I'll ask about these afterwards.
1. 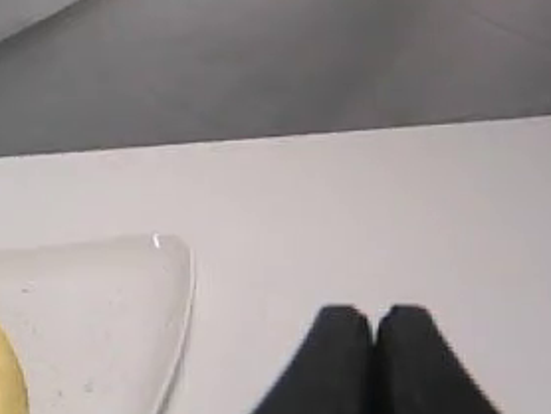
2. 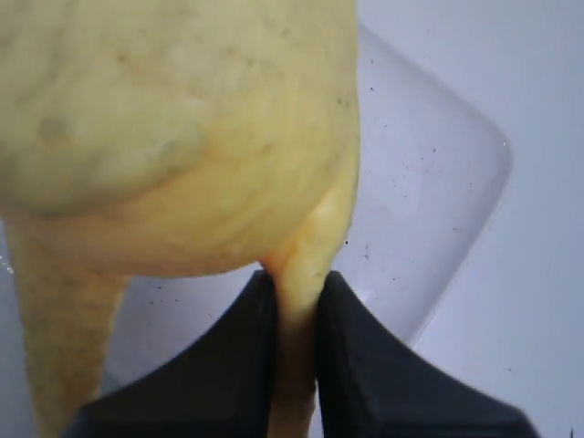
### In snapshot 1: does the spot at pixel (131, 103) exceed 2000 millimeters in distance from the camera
no

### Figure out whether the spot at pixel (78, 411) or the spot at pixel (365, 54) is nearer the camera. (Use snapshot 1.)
the spot at pixel (78, 411)

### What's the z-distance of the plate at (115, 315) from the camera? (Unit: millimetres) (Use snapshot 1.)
514 millimeters

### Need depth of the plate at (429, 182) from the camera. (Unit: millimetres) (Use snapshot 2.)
274 millimeters

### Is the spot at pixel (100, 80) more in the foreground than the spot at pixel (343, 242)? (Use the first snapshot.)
no

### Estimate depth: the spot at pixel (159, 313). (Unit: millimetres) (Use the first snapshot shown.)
511 millimeters

